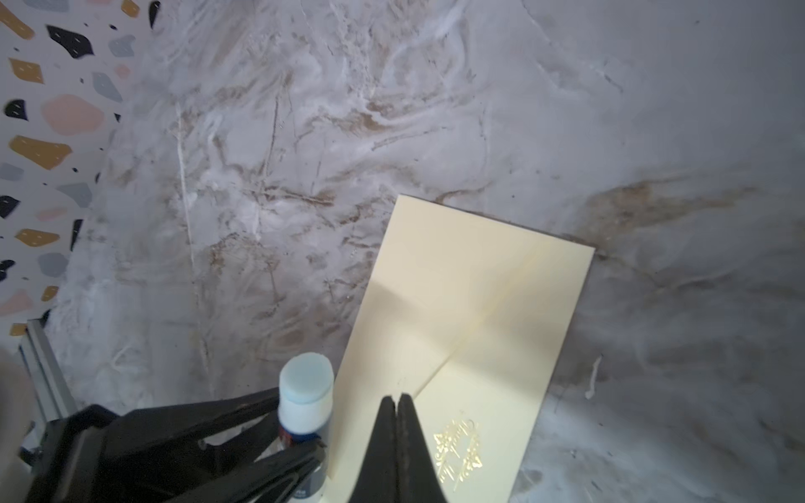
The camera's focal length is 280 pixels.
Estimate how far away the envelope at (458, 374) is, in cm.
15.4
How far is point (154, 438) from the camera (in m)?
0.12
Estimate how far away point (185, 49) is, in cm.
35.2
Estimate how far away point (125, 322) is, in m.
0.32
